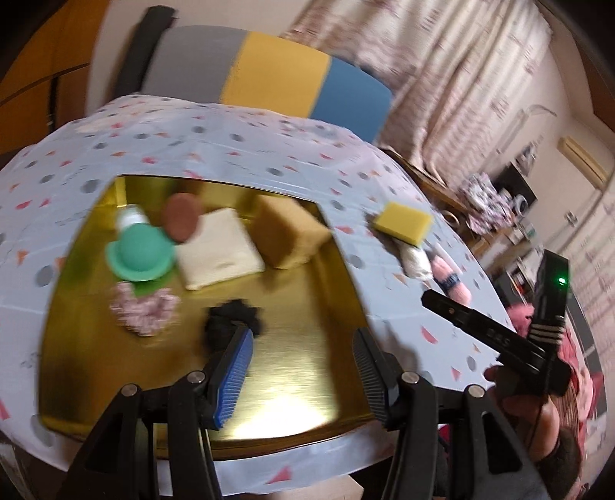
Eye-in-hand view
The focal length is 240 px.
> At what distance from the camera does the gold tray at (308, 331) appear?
About 24.2 cm.
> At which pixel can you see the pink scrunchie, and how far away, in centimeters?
(144, 312), 16.4 cm
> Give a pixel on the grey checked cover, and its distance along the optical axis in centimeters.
I can't see the grey checked cover here.
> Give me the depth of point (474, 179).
Around 148.9 cm.
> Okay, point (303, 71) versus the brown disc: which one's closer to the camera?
The brown disc is in front.
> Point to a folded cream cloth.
(217, 252)
